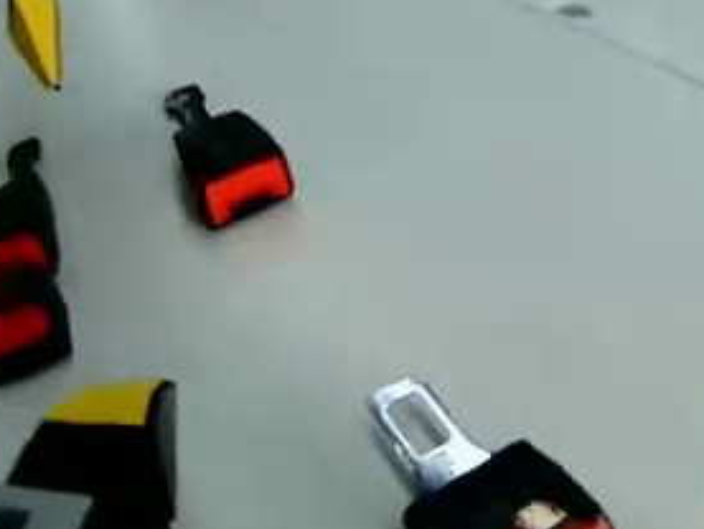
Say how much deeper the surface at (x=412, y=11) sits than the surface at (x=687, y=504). About 12.0 inches.
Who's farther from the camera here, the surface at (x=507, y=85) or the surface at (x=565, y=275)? The surface at (x=507, y=85).
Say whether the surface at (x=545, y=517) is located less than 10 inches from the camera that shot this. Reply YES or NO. YES.
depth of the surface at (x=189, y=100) About 13.9 inches.
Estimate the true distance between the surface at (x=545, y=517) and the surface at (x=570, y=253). About 5.6 inches.
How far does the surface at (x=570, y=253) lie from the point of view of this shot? About 9.5 inches.
